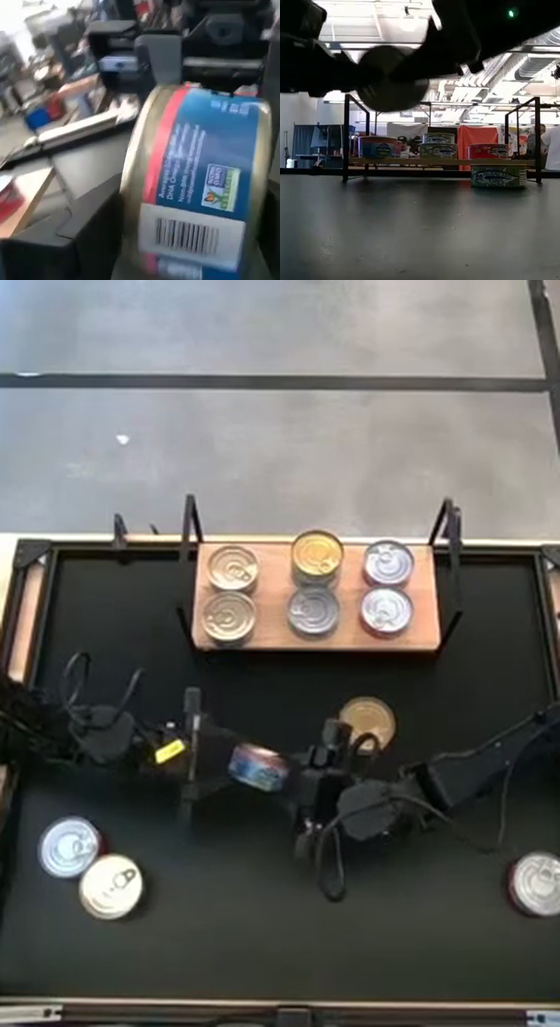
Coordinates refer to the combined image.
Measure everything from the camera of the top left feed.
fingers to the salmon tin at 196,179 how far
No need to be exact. Roughly 0.03 meters.
